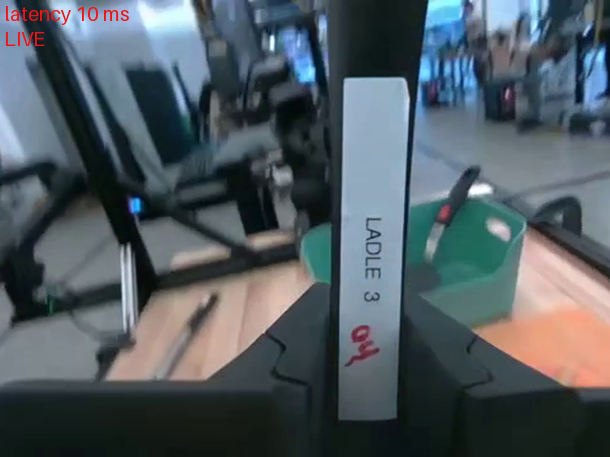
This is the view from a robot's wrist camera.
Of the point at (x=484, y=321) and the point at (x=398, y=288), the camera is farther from the point at (x=484, y=321).
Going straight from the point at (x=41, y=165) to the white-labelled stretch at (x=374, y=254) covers 95.6 centimetres.
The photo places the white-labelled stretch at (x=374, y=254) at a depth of 7.6 centimetres.
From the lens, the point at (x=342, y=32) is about 6.9 centimetres away.
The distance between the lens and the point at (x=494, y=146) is 378.9 centimetres.
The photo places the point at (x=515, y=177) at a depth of 300.0 centimetres.
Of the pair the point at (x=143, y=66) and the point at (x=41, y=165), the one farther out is the point at (x=143, y=66).
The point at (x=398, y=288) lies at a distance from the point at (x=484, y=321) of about 48.7 centimetres.
